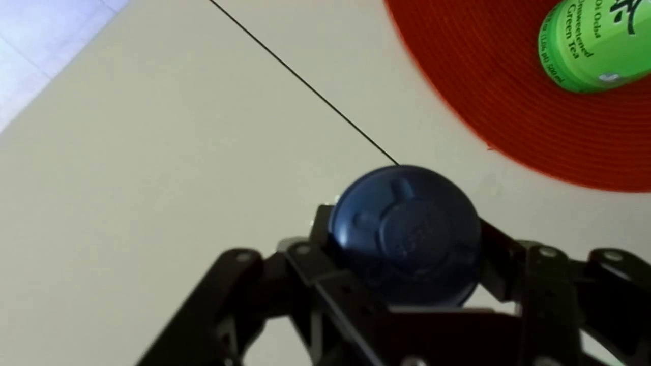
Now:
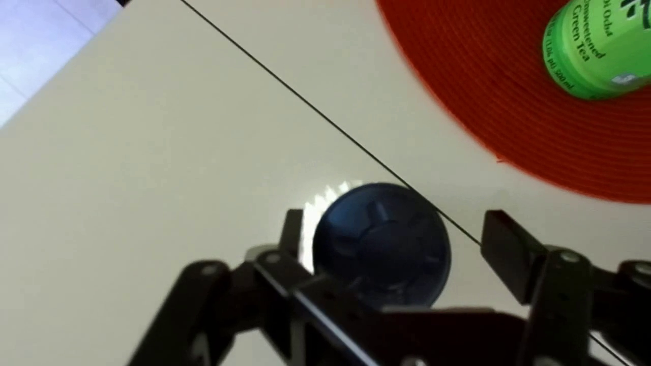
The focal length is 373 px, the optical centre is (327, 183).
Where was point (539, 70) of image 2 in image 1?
[533, 63]
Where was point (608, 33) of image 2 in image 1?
[597, 35]
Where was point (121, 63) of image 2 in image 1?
[138, 48]
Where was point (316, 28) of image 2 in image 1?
[323, 17]
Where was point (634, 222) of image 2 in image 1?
[609, 208]
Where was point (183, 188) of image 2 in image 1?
[198, 168]
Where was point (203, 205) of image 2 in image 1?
[216, 184]
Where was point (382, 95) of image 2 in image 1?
[384, 84]
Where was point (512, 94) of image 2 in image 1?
[506, 85]
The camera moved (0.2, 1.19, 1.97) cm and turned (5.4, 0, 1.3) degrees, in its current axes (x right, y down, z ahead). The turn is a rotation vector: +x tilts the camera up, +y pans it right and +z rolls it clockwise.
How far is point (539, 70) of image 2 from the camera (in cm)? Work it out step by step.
In image 1: (533, 63)
Lens distortion: small
Corrected for the turn = (533, 63) rotated by (-5.4, 0, -1.3) degrees = (525, 96)
Shift in y = 96 - 70 = 26 px
Pixels from centre = 96 - 183 = -87 px
Depth = (focal length * move down - pixels from centre * move ahead) / shift = (373 * 1.19 - (-87) * 1.97) / 26 = (443.87 - (-171.39)) / 26 = 615.26 / 26 = 23.7 cm
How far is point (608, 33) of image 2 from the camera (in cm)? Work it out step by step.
In image 1: (597, 35)
Lens distortion: small
Corrected for the turn = (597, 35) rotated by (-5.4, 0, -1.3) degrees = (585, 69)
Shift in y = 69 - 33 = 36 px
Pixels from centre = 69 - 183 = -114 px
Depth = (focal length * move down - pixels from centre * move ahead) / shift = (373 * 1.19 - (-114) * 1.97) / 36 = (443.87 - (-224.58)) / 36 = 668.45 / 36 = 18.6 cm
